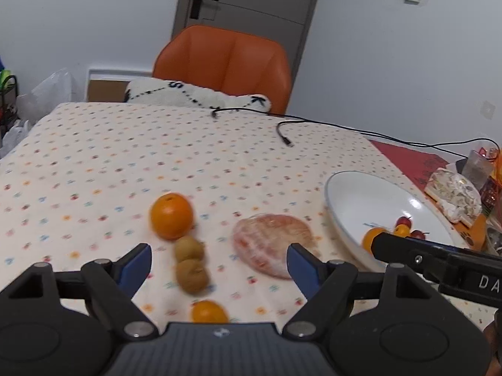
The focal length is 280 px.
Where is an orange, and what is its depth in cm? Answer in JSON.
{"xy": [172, 215], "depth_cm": 23.8}
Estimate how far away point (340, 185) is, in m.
0.34
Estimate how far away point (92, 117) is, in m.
0.43
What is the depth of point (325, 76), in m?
1.50
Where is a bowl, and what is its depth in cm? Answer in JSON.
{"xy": [363, 201], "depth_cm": 35.5}
